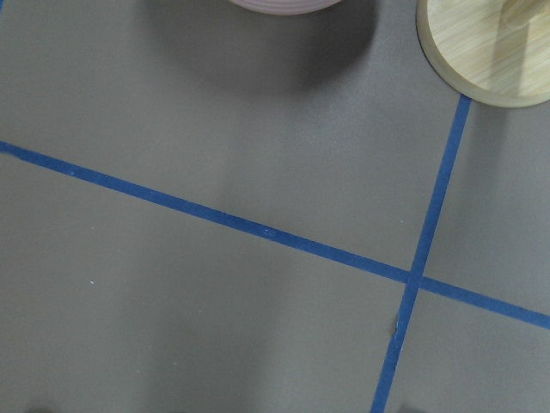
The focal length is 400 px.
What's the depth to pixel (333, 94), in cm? 32.9 cm
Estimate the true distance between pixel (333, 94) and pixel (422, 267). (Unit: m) 0.157 m
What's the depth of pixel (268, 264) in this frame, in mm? 314 mm
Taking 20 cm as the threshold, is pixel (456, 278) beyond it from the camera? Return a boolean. true
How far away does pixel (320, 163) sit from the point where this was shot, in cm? 32.3 cm
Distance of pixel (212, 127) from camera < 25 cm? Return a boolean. false
